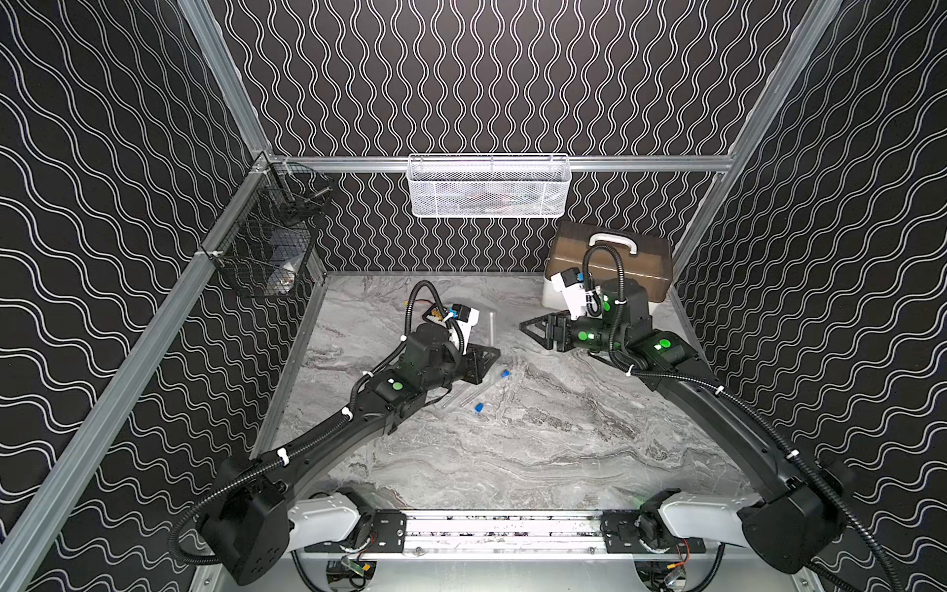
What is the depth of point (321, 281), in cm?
124.8
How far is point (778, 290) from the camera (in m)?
0.806
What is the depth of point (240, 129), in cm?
86.6
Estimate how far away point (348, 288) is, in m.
1.198
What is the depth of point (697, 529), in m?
0.581
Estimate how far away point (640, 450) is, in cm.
86.9
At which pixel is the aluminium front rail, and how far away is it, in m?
(426, 535), 0.772 m
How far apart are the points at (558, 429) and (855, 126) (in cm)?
81.2
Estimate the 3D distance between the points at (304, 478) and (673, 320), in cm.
107.1
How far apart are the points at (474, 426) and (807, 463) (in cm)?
63.1
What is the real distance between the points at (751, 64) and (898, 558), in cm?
94.4
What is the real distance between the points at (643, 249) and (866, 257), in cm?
43.2
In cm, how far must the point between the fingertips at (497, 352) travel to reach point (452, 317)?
15.1
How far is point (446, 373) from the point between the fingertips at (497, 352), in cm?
15.2
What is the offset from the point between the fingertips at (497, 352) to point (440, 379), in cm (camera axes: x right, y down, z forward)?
-10.7, 3.4, -12.1
